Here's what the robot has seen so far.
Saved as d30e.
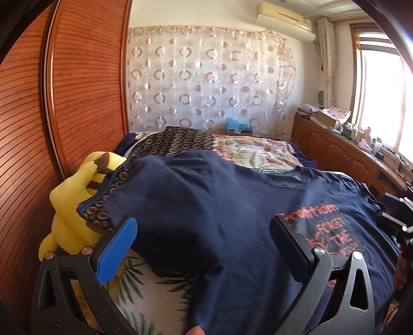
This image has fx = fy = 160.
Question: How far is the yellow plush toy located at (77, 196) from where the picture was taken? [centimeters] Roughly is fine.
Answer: 30

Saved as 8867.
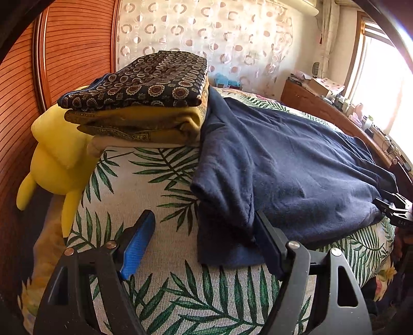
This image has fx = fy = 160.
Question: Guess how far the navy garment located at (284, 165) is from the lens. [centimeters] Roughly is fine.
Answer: 17

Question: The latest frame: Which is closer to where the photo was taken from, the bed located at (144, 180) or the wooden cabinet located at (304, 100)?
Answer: bed

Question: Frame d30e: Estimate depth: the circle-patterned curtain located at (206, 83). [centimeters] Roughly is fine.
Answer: 170

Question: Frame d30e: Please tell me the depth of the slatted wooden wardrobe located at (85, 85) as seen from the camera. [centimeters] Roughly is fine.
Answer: 53

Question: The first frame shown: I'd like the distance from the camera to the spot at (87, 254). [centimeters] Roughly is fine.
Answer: 6

